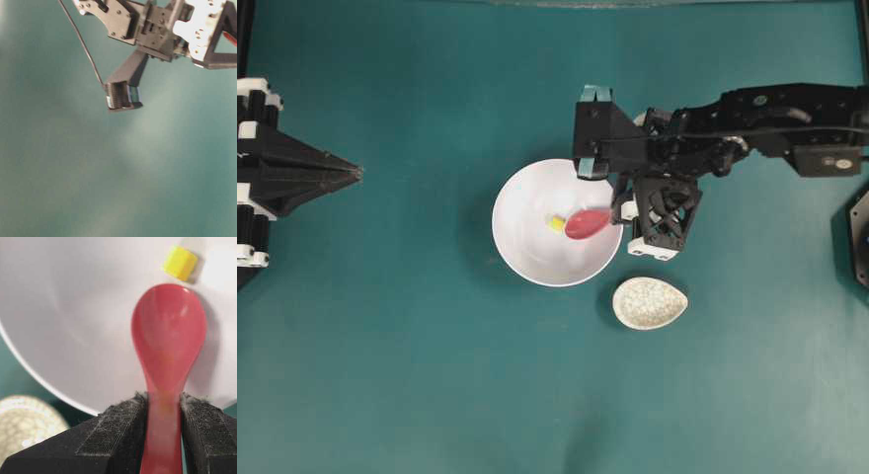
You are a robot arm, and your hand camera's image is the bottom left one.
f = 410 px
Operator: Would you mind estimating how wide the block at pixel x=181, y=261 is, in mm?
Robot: ~16 millimeters.
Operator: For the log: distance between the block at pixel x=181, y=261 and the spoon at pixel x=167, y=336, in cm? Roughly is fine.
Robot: ~4 centimeters.
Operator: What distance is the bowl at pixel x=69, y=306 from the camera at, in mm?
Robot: ~207 millimeters.
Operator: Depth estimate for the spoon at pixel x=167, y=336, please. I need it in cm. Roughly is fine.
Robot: ~19 centimeters.
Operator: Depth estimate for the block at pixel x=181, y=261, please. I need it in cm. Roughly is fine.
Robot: ~20 centimeters.
